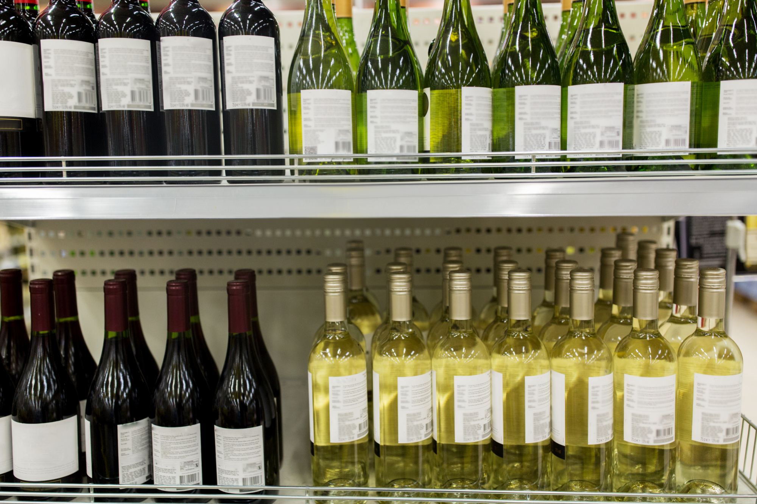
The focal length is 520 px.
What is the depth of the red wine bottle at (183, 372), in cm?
95.9
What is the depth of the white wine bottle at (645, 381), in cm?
82.8
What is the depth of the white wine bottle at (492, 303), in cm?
119.6
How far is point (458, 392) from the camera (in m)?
0.869
